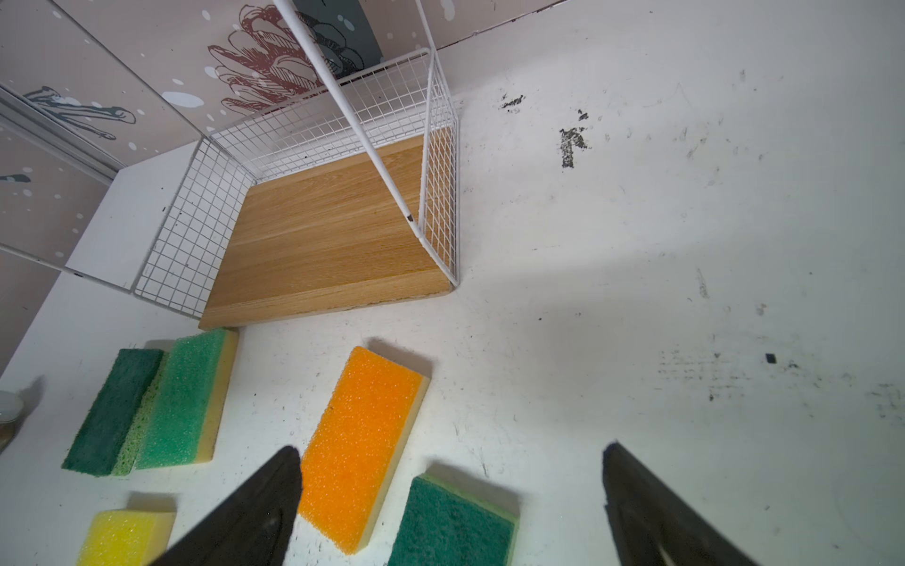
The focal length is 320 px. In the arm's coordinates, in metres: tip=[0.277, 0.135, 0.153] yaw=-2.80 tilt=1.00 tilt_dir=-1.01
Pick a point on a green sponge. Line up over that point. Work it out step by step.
Green sponge: at (92, 453)
Going straight down, the gripper lands at: (514, 460)
Error right in the picture ~ -0.413 m
Error up in the picture ~ 0.008 m
Picture right, in the arm's axes = (cos(yaw), sin(yaw)) = (cos(-2.80), sin(-2.80)) = (-0.942, -0.335)
Picture up, in the arm's axes = (-sin(yaw), cos(yaw)) = (0.335, -0.942)
Move = error right * picture right + error up * picture up = -0.413 * (-0.942, -0.335) + 0.008 * (0.335, -0.942) = (0.392, 0.131) m
Goal = tip + move = (0.277, 0.135) + (0.392, 0.131) = (0.669, 0.266) m
Length of the move = sqrt(0.392**2 + 0.131**2) = 0.413 m
Lined up before the move (within 0.02 m)? 0.413 >= 0.02, so no
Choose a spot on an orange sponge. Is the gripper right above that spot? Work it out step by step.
Orange sponge: at (353, 453)
Going straight down, the gripper lands at: (514, 460)
Error right in the picture ~ -0.116 m
Error up in the picture ~ 0.005 m
Picture right, in the arm's axes = (cos(yaw), sin(yaw)) = (cos(-2.80), sin(-2.80)) = (-0.942, -0.335)
Picture up, in the arm's axes = (-sin(yaw), cos(yaw)) = (0.335, -0.942)
Move = error right * picture right + error up * picture up = -0.116 * (-0.942, -0.335) + 0.005 * (0.335, -0.942) = (0.111, 0.034) m
Goal = tip + move = (0.277, 0.135) + (0.111, 0.034) = (0.388, 0.169) m
Length of the move = sqrt(0.111**2 + 0.034**2) = 0.116 m
Lined up (within 0.02 m)? 0.116 >= 0.02, so no
